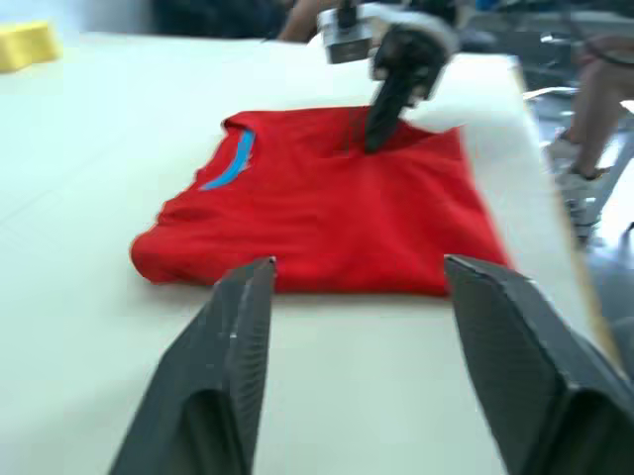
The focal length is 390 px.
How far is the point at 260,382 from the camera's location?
0.234 feet

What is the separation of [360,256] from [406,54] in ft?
0.620

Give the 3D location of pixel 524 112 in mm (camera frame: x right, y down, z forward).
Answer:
(221, -133, 413)

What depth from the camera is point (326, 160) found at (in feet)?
1.066

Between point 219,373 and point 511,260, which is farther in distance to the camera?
point 511,260

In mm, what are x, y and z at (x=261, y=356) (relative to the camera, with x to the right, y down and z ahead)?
(-11, 23, 74)

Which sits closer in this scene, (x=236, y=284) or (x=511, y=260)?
(x=236, y=284)

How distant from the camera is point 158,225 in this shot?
0.256 m

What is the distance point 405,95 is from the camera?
0.324 metres

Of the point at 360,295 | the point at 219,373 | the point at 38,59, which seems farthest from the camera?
the point at 38,59

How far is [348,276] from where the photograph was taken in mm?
210

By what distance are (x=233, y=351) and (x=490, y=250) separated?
0.678 feet

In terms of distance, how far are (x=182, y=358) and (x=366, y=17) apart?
332 mm

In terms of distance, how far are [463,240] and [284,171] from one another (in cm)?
14.8

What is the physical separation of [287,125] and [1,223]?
24.5 cm

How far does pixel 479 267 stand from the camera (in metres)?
0.080

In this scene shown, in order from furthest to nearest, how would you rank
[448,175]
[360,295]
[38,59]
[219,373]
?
[38,59], [448,175], [360,295], [219,373]

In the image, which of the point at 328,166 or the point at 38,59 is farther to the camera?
the point at 38,59

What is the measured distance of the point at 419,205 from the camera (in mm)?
268

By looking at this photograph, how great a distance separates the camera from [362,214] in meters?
0.258

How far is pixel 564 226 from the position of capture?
0.856 ft

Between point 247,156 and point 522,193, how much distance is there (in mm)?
222

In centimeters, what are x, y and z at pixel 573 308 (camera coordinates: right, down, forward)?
(13.8, 3.9, 20.8)
